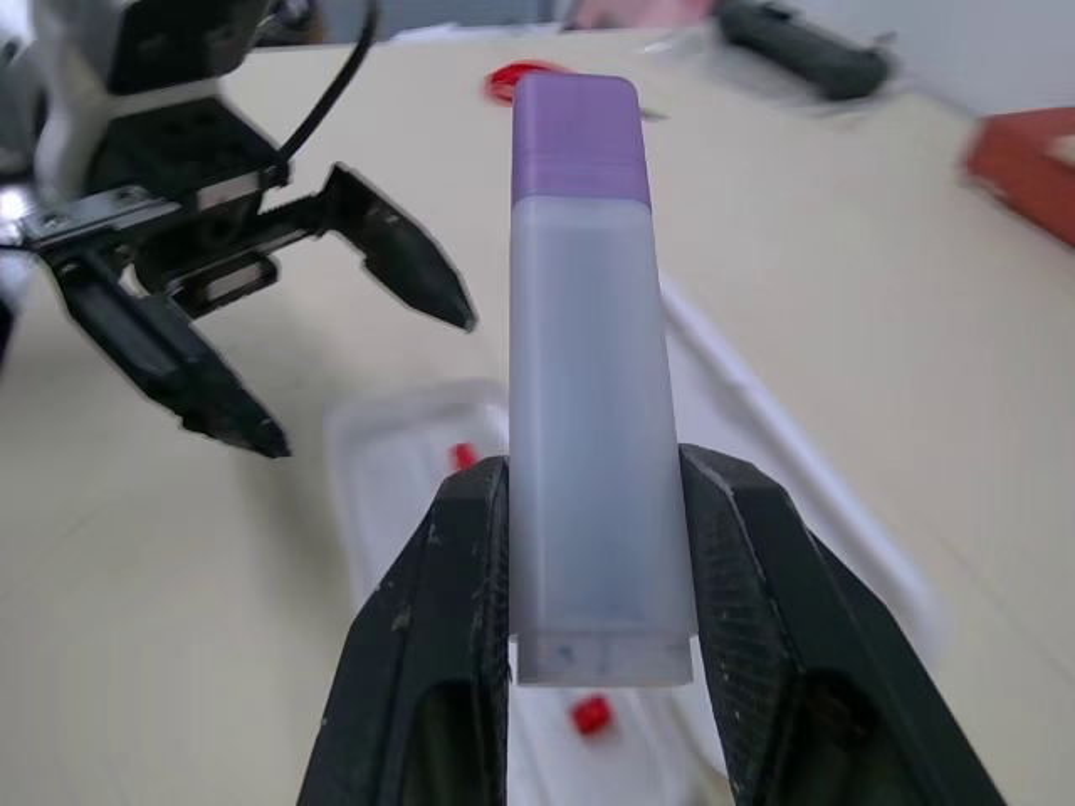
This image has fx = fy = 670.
- How wide must the gripper open to fit around the lilac marker near x=602, y=591?
- 2.4 cm
- Work out how far the lilac marker near x=602, y=591 is from the camera's viewpoint.
- 8.6 cm
